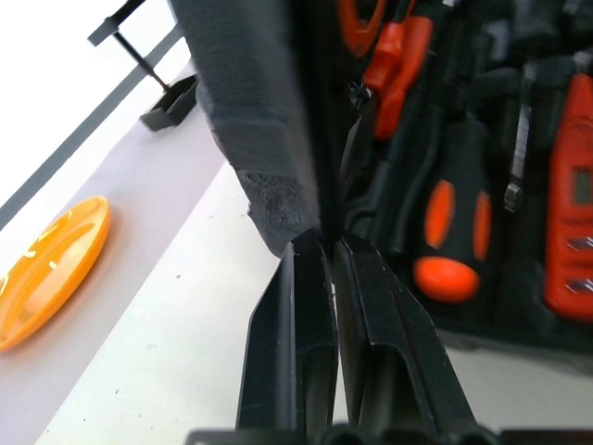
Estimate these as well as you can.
The z-distance from the camera to the surface at (293, 225) is 12.4cm.
Of the surface at (558, 71) and the surface at (142, 273), the one in front from the camera's view is the surface at (558, 71).
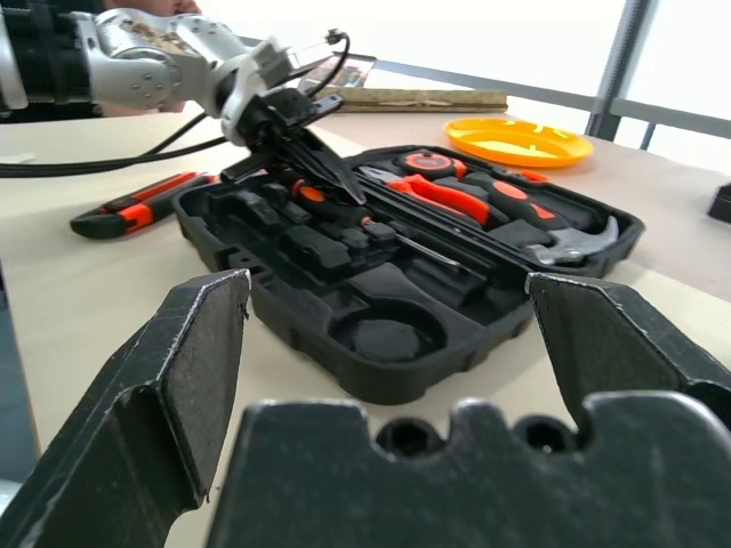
The z-distance from the camera to the surface at (209, 473) is 7.1cm.
Of the surface at (366, 184) and the surface at (400, 74), the one in front from the camera's view is the surface at (366, 184).
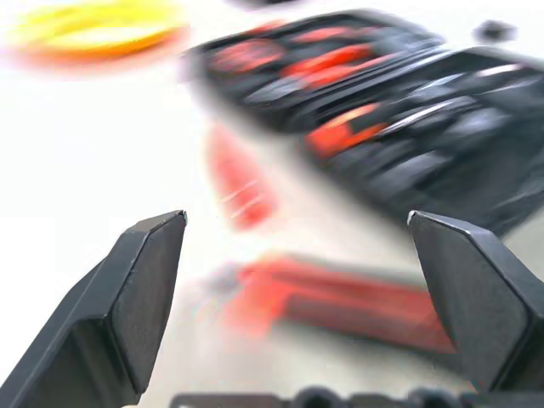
The z-distance from the camera to the surface at (389, 208) is 18.1cm.
Of the surface at (352, 43) and the surface at (506, 256), the one in front from the camera's view is the surface at (506, 256).
